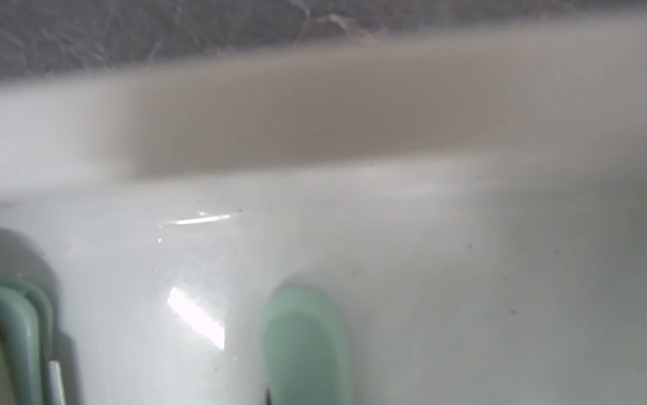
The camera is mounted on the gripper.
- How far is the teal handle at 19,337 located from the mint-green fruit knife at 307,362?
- Roughly 7.4 centimetres
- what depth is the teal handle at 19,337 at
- Roughly 7.7 centimetres
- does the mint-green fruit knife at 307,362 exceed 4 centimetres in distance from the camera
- Yes
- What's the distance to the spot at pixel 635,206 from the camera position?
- Roughly 8.5 centimetres
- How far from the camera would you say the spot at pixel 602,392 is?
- Roughly 9.2 centimetres
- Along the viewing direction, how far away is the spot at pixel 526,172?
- Roughly 8.4 centimetres
